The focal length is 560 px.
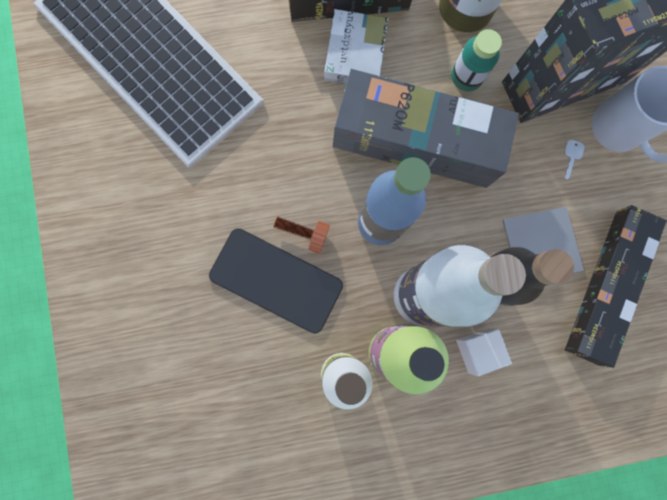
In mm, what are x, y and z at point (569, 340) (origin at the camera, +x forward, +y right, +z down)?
(697, 297, 114)

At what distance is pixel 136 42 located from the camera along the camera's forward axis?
0.72 m

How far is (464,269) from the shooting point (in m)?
0.47

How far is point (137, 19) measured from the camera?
72.4cm

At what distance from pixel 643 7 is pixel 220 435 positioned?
65.4 cm

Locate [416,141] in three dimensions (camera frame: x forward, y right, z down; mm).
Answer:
(652, 97, -128)

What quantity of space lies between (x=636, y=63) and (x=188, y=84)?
21.73 inches

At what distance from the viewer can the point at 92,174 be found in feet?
2.33

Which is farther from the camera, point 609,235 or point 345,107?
point 609,235

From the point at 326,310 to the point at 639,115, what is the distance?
43.5 cm

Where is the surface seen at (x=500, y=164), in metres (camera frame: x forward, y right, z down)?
(0.652, 0.196, -0.100)

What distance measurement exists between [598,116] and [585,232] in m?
0.15

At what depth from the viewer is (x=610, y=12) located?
1.799 feet

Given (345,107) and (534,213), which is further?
(534,213)

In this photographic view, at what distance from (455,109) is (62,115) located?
49.9cm

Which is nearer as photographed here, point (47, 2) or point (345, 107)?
point (345, 107)

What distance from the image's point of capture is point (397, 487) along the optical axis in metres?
0.67

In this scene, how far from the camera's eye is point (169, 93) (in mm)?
712

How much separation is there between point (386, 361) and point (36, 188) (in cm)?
49.3

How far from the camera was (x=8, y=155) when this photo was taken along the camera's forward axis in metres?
1.34

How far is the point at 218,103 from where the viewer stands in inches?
28.07
